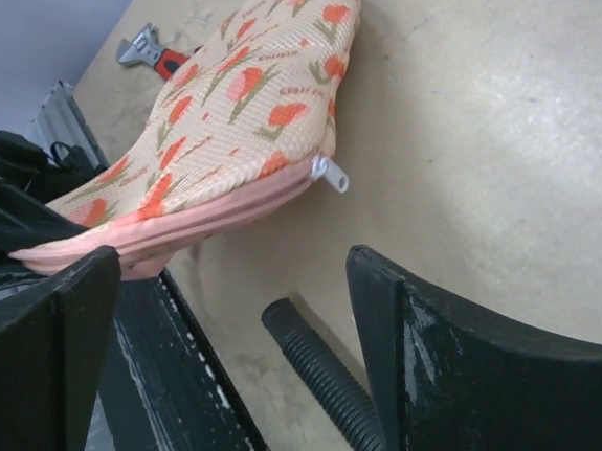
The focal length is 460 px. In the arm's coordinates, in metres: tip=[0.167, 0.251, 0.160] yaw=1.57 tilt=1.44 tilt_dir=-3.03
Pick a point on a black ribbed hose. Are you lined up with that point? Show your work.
Black ribbed hose: pixel (338, 392)
Spot straight below the gripper: (415, 334)
Offset right in the picture ≈ -0.041 m
Offset up in the picture ≈ -0.029 m
Picture right, in the arm's axes = (cos(yaw), sin(yaw)) = (cos(1.57), sin(1.57)) = (0.001, 1.000)
Picture up, in the arm's axes = (-sin(yaw), cos(yaw)) = (-1.000, 0.001)
Move = offset right × picture right + offset up × picture up = -0.041 × (0.001, 1.000) + (-0.029) × (-1.000, 0.001) = (0.029, -0.041) m
Target = tip + move = (0.167, 0.251) + (0.029, -0.041) = (0.196, 0.210) m
Length of the move = √(0.029² + (-0.041)²) = 0.050 m
Lined up (within 0.02 m)? 0.050 ≥ 0.02, so no
